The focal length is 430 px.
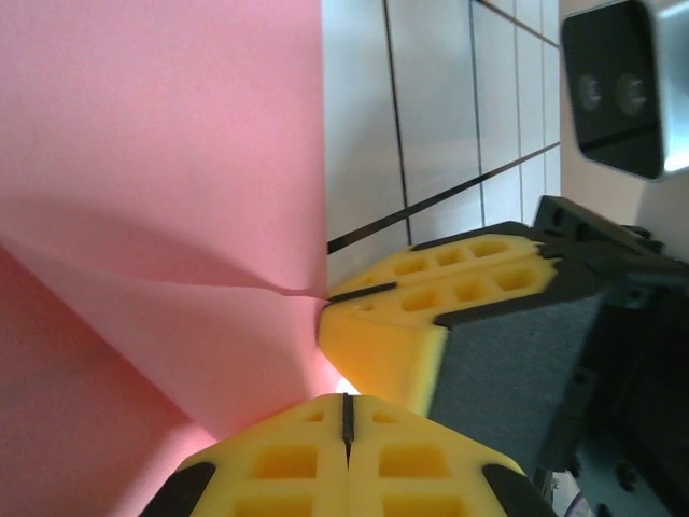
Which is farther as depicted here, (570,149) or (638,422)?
(570,149)

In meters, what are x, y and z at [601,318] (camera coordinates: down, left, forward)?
(0.014, -0.062, 0.101)

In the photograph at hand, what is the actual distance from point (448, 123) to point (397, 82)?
0.05 m

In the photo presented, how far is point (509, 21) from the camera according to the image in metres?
0.30

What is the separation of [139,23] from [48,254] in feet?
0.16

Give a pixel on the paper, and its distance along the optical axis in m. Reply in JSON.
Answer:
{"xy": [163, 162], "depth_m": 0.088}

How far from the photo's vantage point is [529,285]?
0.342ft

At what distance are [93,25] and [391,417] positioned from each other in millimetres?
90

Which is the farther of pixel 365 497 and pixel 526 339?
pixel 526 339

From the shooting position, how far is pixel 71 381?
75mm

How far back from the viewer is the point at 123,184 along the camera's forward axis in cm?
8.1

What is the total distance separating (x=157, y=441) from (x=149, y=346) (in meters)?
0.02

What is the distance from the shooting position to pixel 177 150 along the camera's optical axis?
90mm

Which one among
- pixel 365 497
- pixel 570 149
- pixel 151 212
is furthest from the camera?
pixel 570 149

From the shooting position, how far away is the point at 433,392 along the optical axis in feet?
0.34

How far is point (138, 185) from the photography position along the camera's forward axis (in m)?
0.08

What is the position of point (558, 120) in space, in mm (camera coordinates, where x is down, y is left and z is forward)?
(-157, -241, 472)

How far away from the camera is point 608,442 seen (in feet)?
0.36
